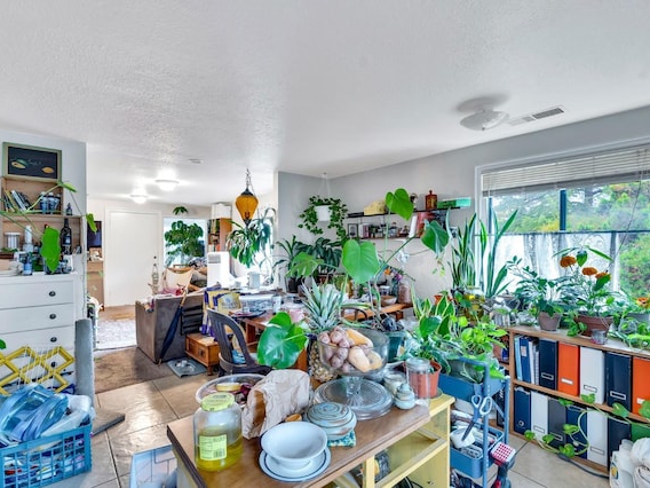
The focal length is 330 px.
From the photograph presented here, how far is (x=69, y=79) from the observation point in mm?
1871

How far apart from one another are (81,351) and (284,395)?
230 cm

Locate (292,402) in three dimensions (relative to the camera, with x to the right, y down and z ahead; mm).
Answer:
(-102, 496, 1029)

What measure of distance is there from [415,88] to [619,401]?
226cm

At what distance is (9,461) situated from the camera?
1792 millimetres

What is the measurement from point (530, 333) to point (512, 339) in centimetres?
14

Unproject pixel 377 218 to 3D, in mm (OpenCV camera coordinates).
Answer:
(656, -324, 4144)

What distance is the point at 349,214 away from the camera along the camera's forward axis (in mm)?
4295

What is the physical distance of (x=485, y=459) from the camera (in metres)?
1.35

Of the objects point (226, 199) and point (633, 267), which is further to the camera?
point (226, 199)

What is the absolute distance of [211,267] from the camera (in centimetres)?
619

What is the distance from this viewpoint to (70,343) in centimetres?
263

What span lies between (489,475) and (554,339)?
120 cm

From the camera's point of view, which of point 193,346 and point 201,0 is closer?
point 201,0

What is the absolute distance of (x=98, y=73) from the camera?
181 centimetres

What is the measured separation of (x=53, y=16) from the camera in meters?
1.36

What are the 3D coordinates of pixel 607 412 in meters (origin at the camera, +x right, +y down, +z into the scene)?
(1.76, 1.05, 2.03)

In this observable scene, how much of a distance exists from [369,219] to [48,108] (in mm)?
3226

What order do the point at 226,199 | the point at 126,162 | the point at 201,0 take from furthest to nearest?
the point at 226,199
the point at 126,162
the point at 201,0

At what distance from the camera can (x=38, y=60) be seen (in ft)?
5.52

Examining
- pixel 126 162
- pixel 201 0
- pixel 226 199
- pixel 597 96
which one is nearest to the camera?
pixel 201 0

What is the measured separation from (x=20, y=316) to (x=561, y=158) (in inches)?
169

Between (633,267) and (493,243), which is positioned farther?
(493,243)
